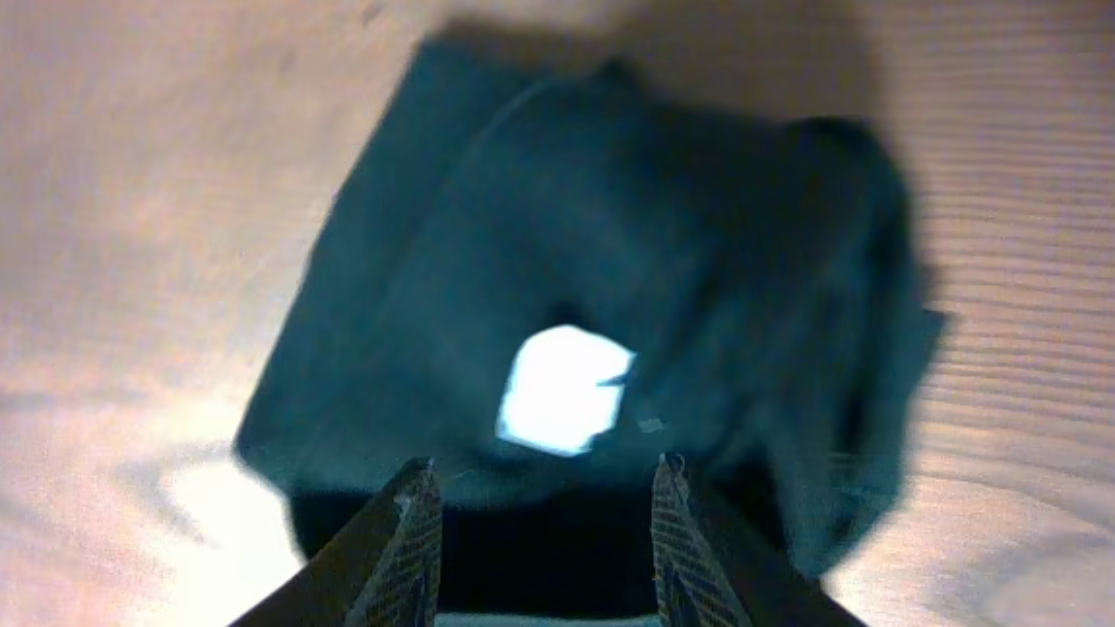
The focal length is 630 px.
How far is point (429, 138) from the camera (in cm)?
20.2
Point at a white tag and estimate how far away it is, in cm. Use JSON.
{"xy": [563, 385], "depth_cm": 18.8}
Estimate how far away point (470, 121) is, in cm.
19.8
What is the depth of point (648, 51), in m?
0.216
